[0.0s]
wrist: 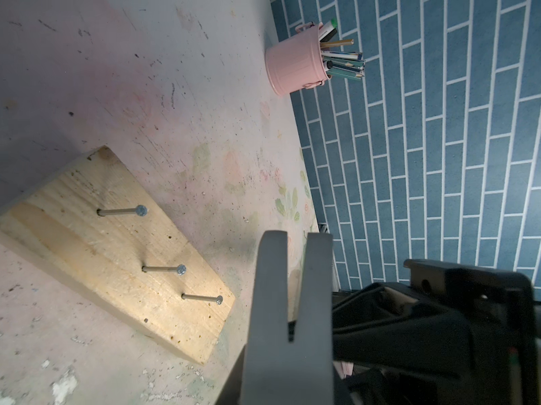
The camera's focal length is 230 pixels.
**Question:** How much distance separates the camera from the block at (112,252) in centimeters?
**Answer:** 17 centimetres.

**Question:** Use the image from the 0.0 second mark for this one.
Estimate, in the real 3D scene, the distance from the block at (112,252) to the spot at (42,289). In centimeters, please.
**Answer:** 5 centimetres.

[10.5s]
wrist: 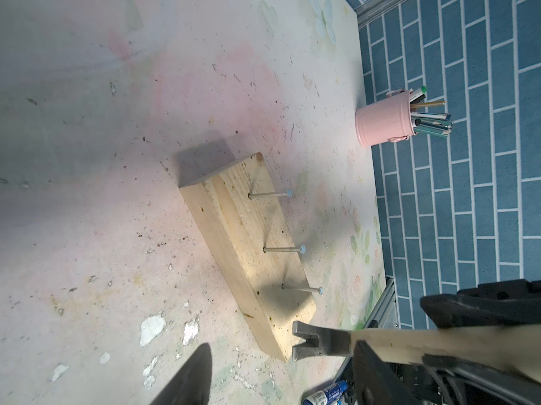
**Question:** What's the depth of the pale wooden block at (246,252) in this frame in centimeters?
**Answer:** 21 centimetres.

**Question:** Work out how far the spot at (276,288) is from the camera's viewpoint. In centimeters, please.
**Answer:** 23 centimetres.

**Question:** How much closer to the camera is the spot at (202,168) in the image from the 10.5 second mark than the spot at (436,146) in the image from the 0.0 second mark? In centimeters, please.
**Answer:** 32 centimetres.

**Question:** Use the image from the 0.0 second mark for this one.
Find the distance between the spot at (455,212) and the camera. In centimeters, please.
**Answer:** 59 centimetres.

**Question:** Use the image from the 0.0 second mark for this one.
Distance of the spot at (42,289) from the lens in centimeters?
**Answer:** 17 centimetres.

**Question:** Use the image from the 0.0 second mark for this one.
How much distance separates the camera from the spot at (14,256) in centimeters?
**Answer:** 16 centimetres.

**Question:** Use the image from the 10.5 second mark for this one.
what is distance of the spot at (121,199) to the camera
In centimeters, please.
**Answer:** 18 centimetres.

